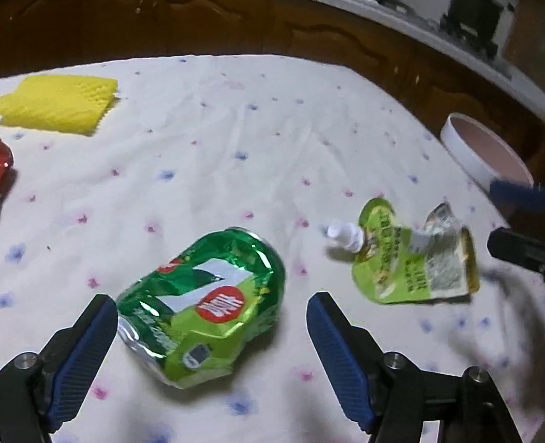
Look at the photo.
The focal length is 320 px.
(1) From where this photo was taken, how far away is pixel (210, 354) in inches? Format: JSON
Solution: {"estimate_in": 5.1}
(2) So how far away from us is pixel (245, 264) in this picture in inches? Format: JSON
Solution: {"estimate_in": 6.4}
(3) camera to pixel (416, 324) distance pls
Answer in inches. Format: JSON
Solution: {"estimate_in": 8.5}
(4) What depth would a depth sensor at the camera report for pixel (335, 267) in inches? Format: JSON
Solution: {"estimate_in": 9.2}
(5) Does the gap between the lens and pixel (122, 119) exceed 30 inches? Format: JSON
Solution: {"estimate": false}
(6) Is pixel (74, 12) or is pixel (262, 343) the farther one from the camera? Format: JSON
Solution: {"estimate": "pixel (74, 12)"}
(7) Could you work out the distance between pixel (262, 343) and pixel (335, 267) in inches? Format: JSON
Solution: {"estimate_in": 3.2}
